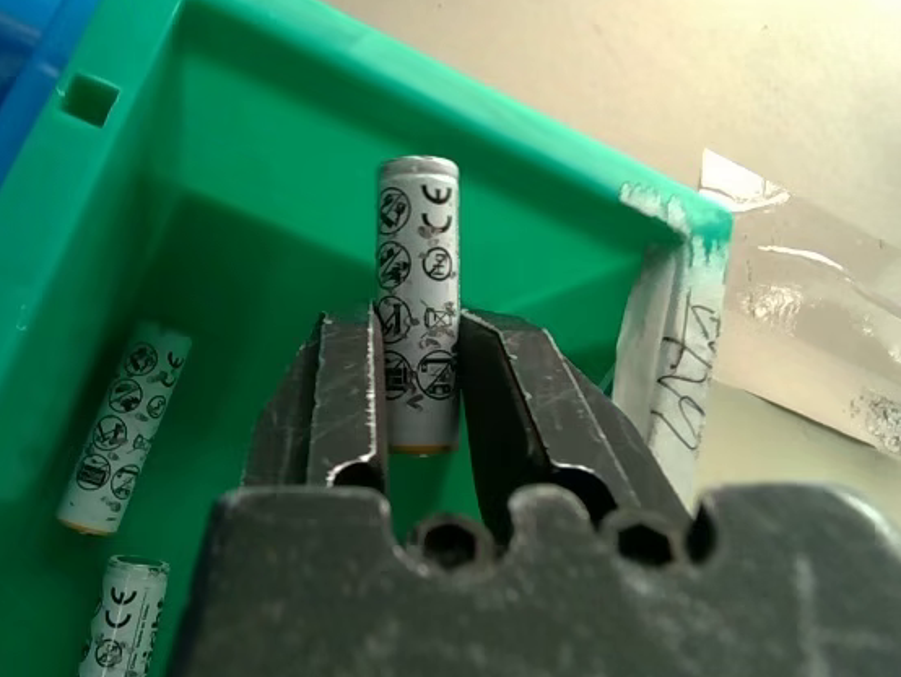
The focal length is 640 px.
[request] how wide the sharp silver cylindrical battery at 129,417 is?
[reply] Roughly 1.4 centimetres
[request] I need the length of the sharp silver cylindrical battery at 129,417.
[reply] Roughly 5.0 centimetres
[request] What's the camera depth reading for the sharp silver cylindrical battery at 129,417?
[reply] Roughly 15.4 centimetres
